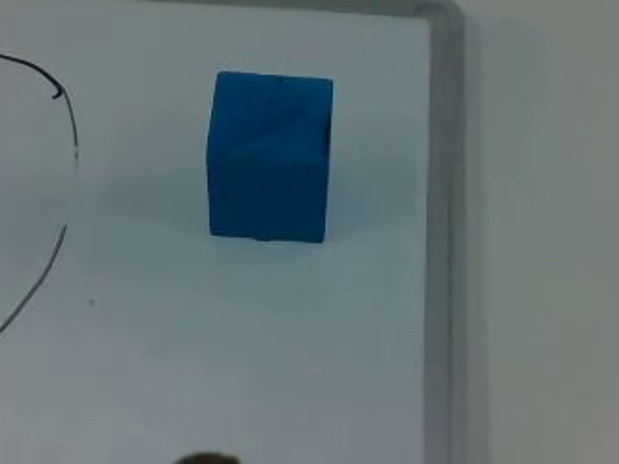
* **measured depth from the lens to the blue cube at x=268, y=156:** 44.3 centimetres
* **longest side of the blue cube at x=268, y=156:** 6.8 centimetres
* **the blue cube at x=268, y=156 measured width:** 4.9 centimetres
